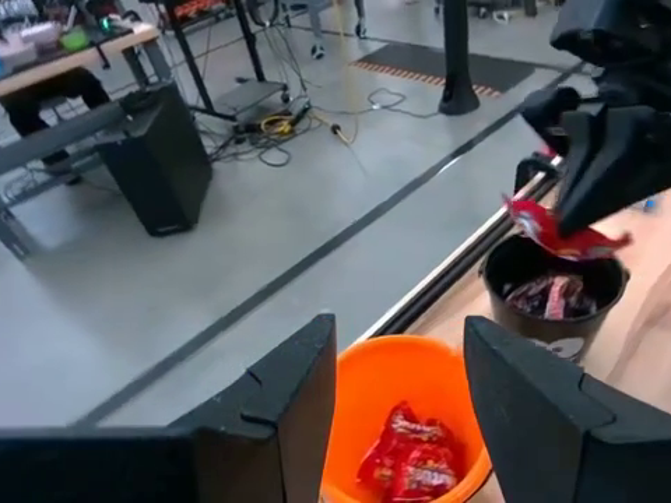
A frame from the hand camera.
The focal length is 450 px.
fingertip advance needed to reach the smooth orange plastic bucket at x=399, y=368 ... 0.290 metres
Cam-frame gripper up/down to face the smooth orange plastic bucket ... down
